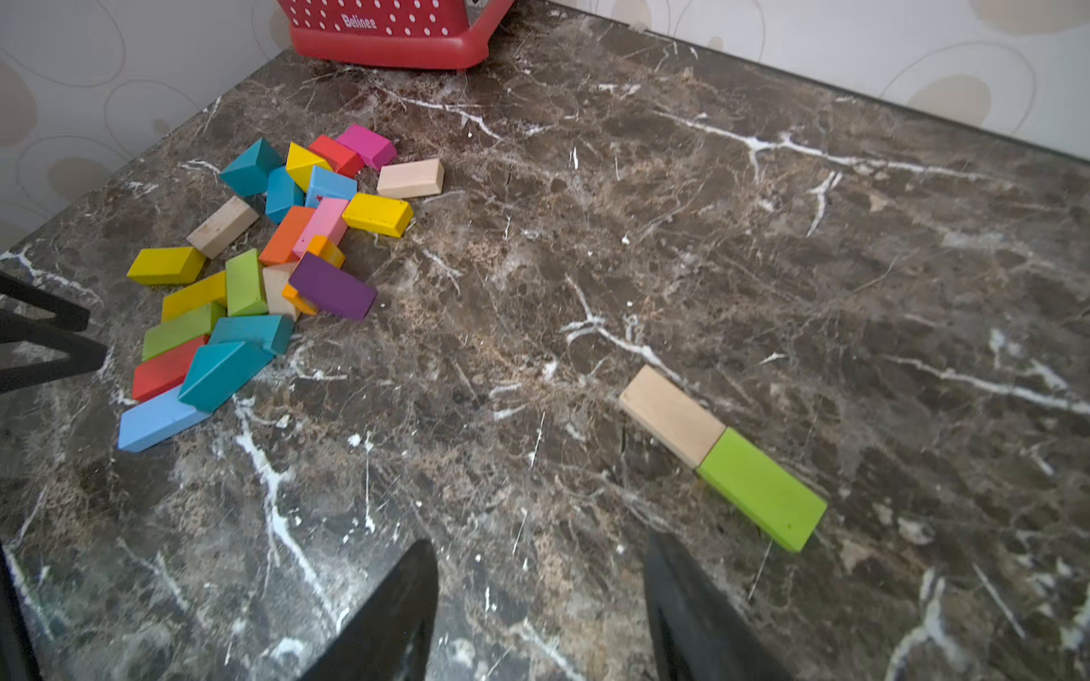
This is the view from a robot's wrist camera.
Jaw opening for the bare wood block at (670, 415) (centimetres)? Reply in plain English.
Measured across, the bare wood block at (670, 415) comes to 3.2cm.

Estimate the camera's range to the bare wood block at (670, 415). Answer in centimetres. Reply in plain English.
Seen from the camera, the bare wood block at (670, 415) lies at a depth of 23.7cm.

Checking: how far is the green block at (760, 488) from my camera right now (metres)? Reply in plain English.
The camera sees the green block at (760, 488) at a depth of 0.213m.

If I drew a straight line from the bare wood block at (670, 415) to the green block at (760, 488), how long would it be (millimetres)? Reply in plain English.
The real-world distance between the bare wood block at (670, 415) and the green block at (760, 488) is approximately 59mm.

